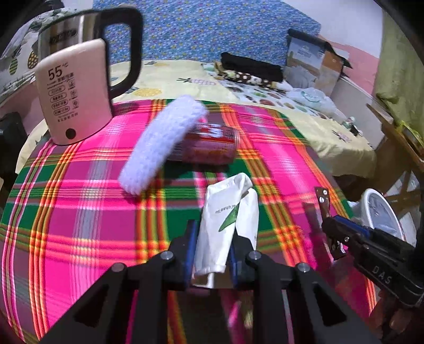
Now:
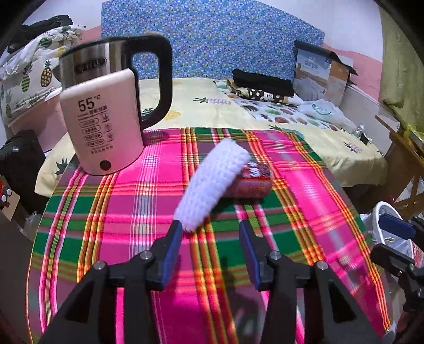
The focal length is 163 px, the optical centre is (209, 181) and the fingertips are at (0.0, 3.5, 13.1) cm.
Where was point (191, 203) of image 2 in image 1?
[136, 162]
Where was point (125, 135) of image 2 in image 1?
[91, 103]
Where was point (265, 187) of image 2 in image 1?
[228, 151]
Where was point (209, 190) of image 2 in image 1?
[156, 147]
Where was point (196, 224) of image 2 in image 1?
[140, 186]
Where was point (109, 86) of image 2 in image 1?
[78, 54]
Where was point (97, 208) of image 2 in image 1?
[56, 175]
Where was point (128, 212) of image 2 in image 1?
[83, 177]
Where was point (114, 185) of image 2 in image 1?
[76, 153]
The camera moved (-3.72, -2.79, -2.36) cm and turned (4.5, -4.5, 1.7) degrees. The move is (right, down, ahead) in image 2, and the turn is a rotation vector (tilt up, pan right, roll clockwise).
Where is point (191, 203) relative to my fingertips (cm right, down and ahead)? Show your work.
Same point in image 1: (136, 162)
Lens distortion: too large to triangulate
Depth ≈ 16.6 cm
Right of the camera = (x - centre x) · depth / focal length = (191 - 209) · 16.6 / 163 = -1.8 cm
Down from the camera = (y - centre y) · depth / focal length = (203 - 181) · 16.6 / 163 = 2.2 cm
From the fingertips = (right, down, depth) - fingertips = (-1.8, 2.2, 16.6) - (0.0, 3.5, 13.1) = (-1.8, -1.3, 3.5) cm
Between the fingers? no
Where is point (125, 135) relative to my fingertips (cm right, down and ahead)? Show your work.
Same point in image 1: (91, 103)
Lens distortion: too large to triangulate
Depth ≈ 22.3 cm
Right of the camera ≈ -13.1 cm
Down from the camera ≈ -7.2 cm
From the fingertips = (right, down, depth) - fingertips = (-13.1, -7.2, 22.3) - (0.0, 3.5, 13.1) = (-13.1, -10.7, 9.2) cm
Between the fingers? no
